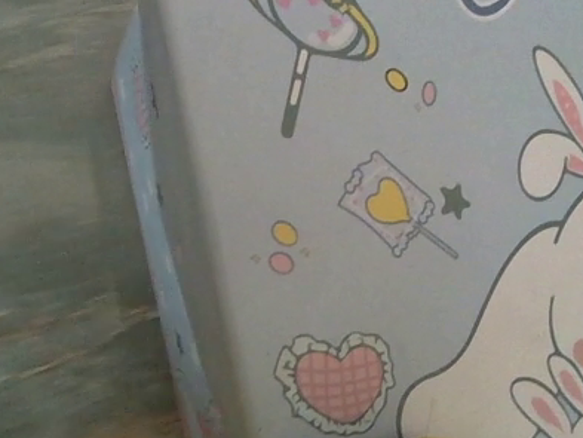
Q1. Let me know whether point (479,187) is farther from the camera than 5 cm. Answer yes or no.
A1. Yes.

Q2. Distance of point (370,107) from the lens? Report lengths in cm. Round it.
A2. 9 cm.

Q3. Distance of point (540,86) from the lens? Report lengths in cm. Round it.
A3. 10 cm.

Q4. how far is it point (410,214) to point (370,107)
Report lengths in cm. Round it.
A4. 2 cm.

Q5. Report the point-to-point distance between point (540,86) and point (379,183). Report lengths in cm. Round it.
A5. 4 cm.

Q6. Range to point (379,183)? Report lengths in cm. Round it.
A6. 9 cm.

Q7. Depth estimate for point (448,61), please. Report lengths in cm. Round it.
A7. 10 cm.

